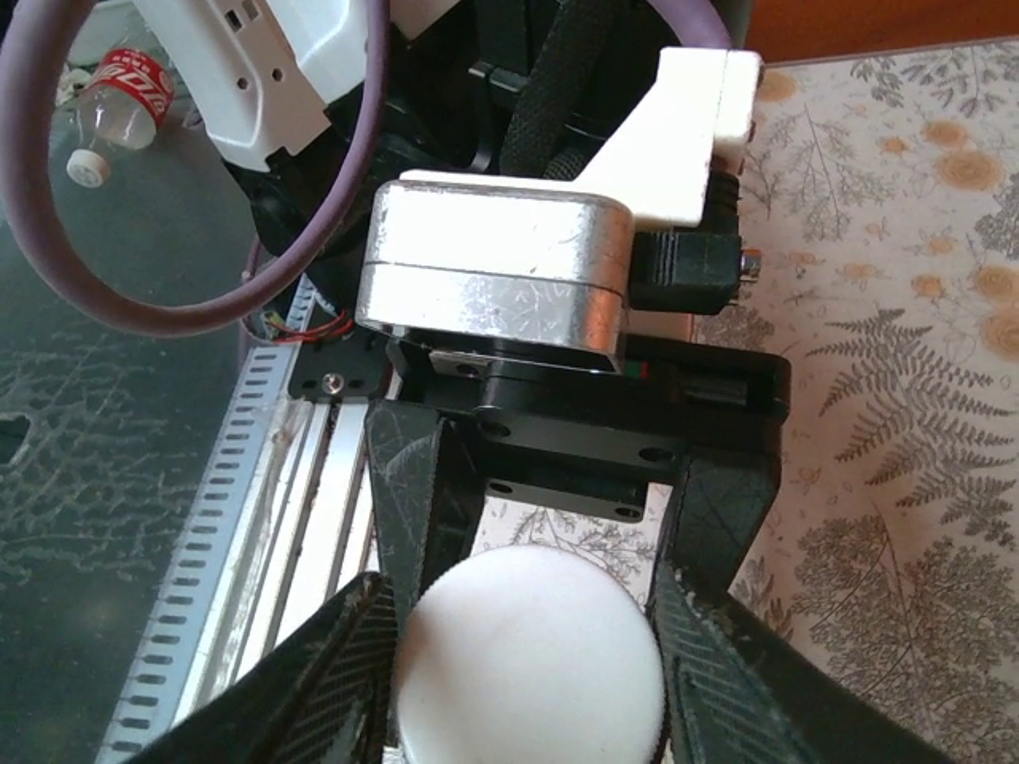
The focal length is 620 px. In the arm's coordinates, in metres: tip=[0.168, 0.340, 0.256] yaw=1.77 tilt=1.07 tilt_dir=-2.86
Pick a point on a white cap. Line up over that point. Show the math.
White cap: at (529, 661)
Spot straight below the gripper: (524, 595)
Gap right in the image ≈ 0.001 m
Gap up in the image ≈ -0.010 m
Image right, in the arm's axes = (cos(yaw), sin(yaw)) = (cos(1.77), sin(1.77)) = (-0.198, 0.980)
Image up, in the arm's axes = (-sin(yaw), cos(yaw)) = (-0.980, -0.198)
Move = gap right × image right + gap up × image up = 0.001 × (-0.198, 0.980) + (-0.010) × (-0.980, -0.198) = (0.010, 0.003) m
Goal = tip + move = (0.168, 0.340) + (0.010, 0.003) = (0.178, 0.343) m
Length of the move = √(0.010² + 0.003²) = 0.010 m
Already lined up (within 0.02 m)? 0.010 < 0.02, so yes
